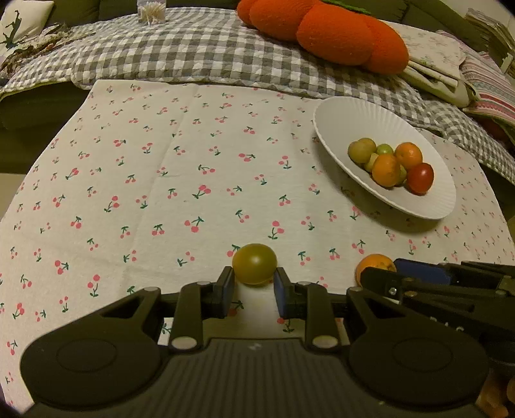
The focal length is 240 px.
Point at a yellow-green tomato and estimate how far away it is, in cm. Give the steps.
Location: (254, 263)
Opposite edges: (232, 265), (277, 265)
Span in pixels = 277 − 232 = 45 px
Real span ≈ 3.0 cm
Distance from the camera = focal length × real span ÷ span in pixels = 240 × 3.0 ÷ 45 = 16.0 cm
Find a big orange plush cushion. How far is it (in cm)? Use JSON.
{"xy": [322, 29], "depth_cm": 28.0}
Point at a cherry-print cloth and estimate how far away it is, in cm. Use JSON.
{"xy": [161, 177], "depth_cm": 22.6}
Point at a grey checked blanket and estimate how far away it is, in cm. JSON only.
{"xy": [192, 51], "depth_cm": 31.5}
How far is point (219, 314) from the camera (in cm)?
10.2
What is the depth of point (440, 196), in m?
0.238
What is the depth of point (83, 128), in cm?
25.5
